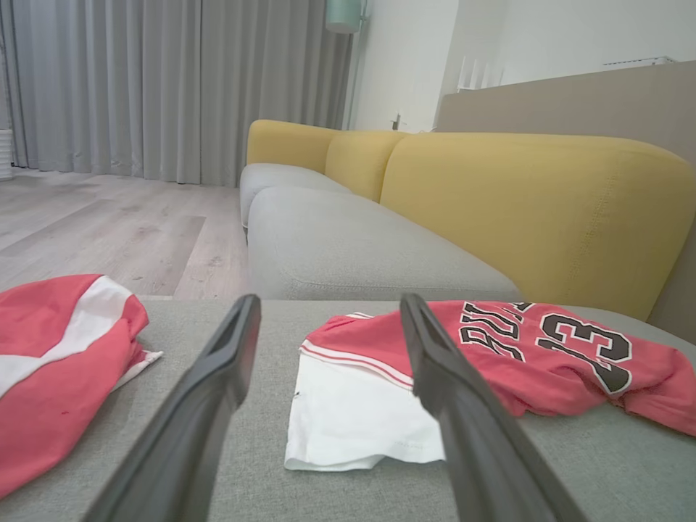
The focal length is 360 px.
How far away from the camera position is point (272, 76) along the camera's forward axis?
3.330m

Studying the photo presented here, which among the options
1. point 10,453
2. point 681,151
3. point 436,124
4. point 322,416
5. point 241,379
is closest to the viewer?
point 241,379

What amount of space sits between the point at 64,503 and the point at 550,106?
149.3cm

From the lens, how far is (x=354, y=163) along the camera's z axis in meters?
2.109

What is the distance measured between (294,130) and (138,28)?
5.663 ft

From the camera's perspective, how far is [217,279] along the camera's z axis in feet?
4.507

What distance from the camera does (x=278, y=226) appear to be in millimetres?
943

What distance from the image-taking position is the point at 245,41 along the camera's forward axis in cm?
318.3

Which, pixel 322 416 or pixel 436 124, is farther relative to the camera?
pixel 436 124

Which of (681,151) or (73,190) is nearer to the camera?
(681,151)

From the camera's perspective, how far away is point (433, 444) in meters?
0.237

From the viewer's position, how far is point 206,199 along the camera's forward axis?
2.776m

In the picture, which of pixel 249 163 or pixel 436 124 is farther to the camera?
pixel 249 163

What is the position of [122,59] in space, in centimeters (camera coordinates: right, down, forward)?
(-196.1, -176.4, 297.5)

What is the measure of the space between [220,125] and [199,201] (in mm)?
1054

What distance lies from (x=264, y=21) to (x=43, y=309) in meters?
3.668

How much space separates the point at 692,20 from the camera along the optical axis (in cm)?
106.2

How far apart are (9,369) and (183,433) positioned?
0.222m

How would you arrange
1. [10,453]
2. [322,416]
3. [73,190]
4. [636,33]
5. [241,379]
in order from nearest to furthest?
[241,379] → [10,453] → [322,416] → [636,33] → [73,190]

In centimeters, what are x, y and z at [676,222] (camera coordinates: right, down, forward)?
(68.9, -8.2, 75.8)

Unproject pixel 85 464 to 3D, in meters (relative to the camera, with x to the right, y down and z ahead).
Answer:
(-0.153, 0.119, 0.188)

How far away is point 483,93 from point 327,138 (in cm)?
140.0

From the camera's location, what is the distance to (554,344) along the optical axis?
348 mm
